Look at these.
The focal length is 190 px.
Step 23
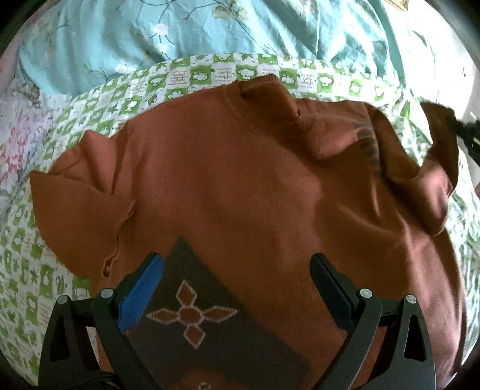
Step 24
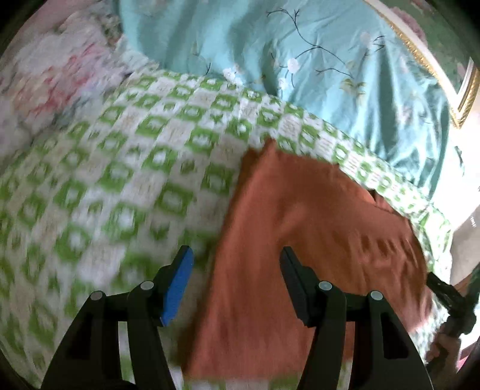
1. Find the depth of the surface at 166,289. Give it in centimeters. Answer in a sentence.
That's 7.4 cm.
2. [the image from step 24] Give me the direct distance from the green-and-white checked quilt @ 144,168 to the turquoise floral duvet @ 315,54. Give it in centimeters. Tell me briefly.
Straight line: 35.7 cm.
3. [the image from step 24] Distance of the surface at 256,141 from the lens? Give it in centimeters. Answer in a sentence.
Its depth is about 28.8 cm.
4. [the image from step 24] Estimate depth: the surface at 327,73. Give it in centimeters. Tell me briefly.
Looks like 26.5 cm.
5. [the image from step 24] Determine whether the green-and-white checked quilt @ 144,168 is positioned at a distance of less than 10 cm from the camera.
No
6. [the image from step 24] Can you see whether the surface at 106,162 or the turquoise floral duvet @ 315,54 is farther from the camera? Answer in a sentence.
The turquoise floral duvet @ 315,54 lies farther out.
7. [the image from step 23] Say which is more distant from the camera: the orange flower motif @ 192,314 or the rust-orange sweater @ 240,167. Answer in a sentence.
I'd go with the rust-orange sweater.
